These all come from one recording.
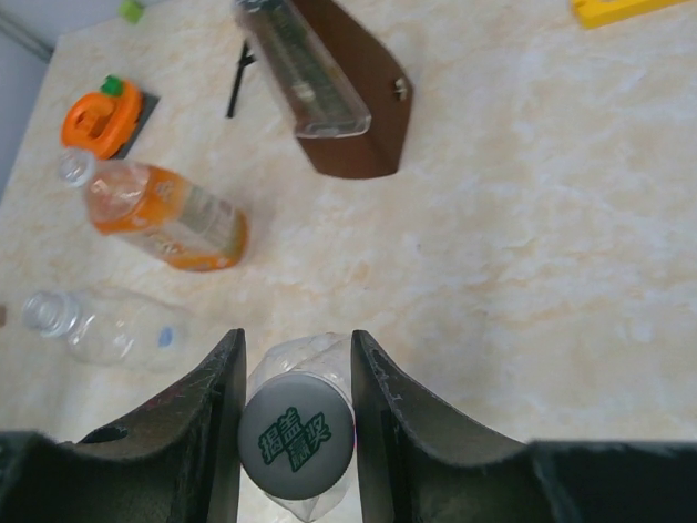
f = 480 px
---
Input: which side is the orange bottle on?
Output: left
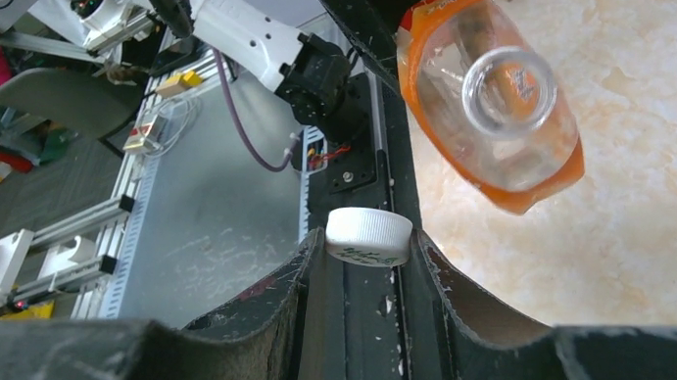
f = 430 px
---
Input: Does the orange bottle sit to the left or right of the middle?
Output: right
